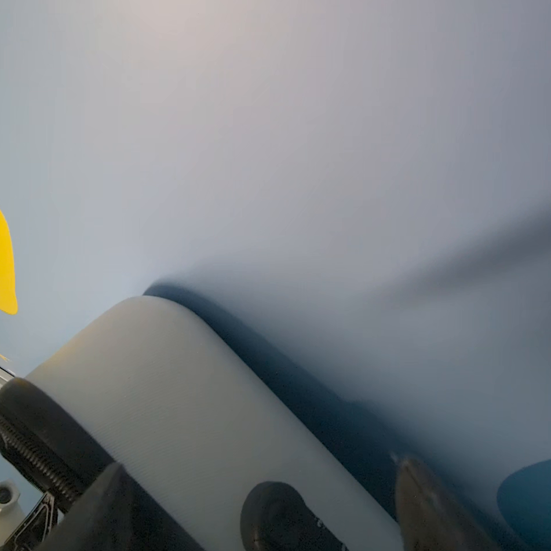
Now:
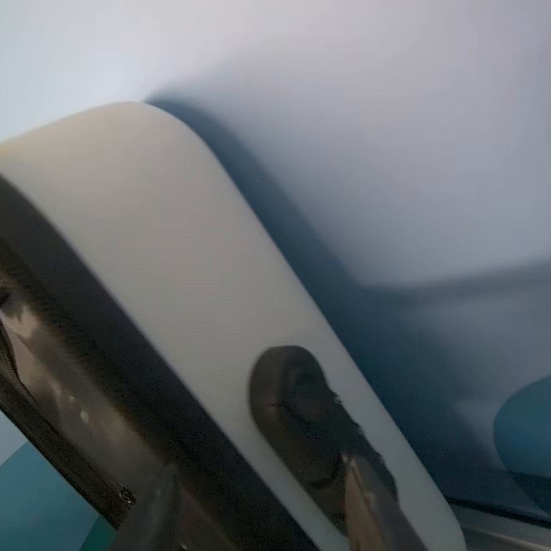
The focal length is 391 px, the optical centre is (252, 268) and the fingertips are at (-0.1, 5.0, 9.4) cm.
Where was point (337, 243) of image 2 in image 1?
[317, 372]
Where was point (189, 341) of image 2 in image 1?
[192, 488]
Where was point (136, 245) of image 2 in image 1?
[149, 421]
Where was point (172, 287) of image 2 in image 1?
[177, 447]
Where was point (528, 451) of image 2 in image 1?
[541, 532]
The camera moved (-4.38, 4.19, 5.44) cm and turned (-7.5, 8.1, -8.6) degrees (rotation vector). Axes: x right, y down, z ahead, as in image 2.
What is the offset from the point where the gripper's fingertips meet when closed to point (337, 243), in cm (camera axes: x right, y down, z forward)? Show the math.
Match in image 1: (317, 372)
Lens distortion: small
Without the rotation = (317, 372) rotated by (7.5, -8.1, 8.6) degrees = (248, 322)
Parallax in x = 248 - 337 = -89 px
Pixels from centre = 248 - 252 = -4 px
Depth = (focal length × move right - pixels from centre × move ahead) / parallax = (391 × (-4.38) - (-4) × 5.44) / (-89) = (-1712.58 - (-21.76)) / (-89) = -1690.82 / (-89) = 19.0 cm
Right of the camera = (x - centre x) × depth / focal length = (337 - 252) × 19.0 / 391 = 4.1 cm
Down from the camera = (y - centre y) × depth / focal length = (243 - 268) × 19.0 / 391 = -1.2 cm
Offset = (right, down, depth) - fingertips = (4.1, -1.2, 19.0) - (-0.1, 5.0, 9.4) = (4.2, -6.2, 9.6) cm
If I closed now, would that point be between the fingertips? no
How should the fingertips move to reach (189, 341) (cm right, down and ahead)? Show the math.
Match in image 1: (192, 488)
Lens distortion: small, but non-square pixels can throw off triangulation
Estimated depth ≈ 12.8 cm
Right of the camera = (x - centre x) × depth / focal length = (189 - 252) × 12.8 / 391 = -2.1 cm
Down from the camera = (y - centre y) × depth / focal length = (341 - 268) × 12.8 / 391 = 2.4 cm
Offset = (right, down, depth) - fingertips = (-2.1, 2.4, 12.8) - (-0.1, 5.0, 9.4) = (-2.0, -2.6, 3.4) cm
If I closed now, would that point be between the fingertips? no
